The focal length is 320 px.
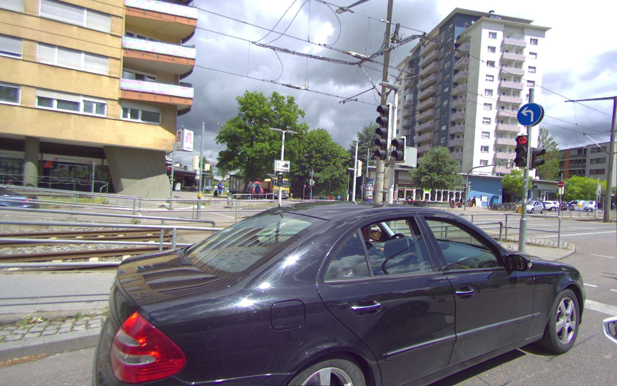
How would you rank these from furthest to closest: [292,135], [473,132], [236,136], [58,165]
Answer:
[473,132]
[292,135]
[236,136]
[58,165]

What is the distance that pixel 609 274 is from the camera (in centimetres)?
620

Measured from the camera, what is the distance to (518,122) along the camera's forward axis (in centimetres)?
867

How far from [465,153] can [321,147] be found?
30199 mm

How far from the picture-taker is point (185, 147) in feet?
76.6

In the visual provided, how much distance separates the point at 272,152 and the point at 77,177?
16.1 m

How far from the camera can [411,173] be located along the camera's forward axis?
5007 cm

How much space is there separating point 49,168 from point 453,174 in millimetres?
50518

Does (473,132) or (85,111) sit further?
(473,132)

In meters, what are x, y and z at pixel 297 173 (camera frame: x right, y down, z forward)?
(-2.79, -4.24, 64.53)

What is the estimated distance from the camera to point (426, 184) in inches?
1985

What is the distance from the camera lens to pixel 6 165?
2257 centimetres

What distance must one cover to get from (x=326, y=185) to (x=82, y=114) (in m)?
43.3

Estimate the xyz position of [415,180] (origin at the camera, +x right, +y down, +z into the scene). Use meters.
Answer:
(16.84, -2.25, 50.92)

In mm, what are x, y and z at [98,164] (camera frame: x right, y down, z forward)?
(-16970, -2387, 25286)

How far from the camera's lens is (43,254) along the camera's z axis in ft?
22.4

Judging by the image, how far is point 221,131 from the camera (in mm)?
29646

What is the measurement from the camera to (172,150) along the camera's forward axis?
67.0 feet

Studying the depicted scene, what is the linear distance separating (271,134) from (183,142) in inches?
336

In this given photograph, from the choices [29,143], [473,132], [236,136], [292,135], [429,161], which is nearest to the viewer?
[29,143]

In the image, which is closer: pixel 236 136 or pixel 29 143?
pixel 29 143

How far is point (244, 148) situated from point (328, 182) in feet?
105

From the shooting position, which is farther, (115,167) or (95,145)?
(95,145)
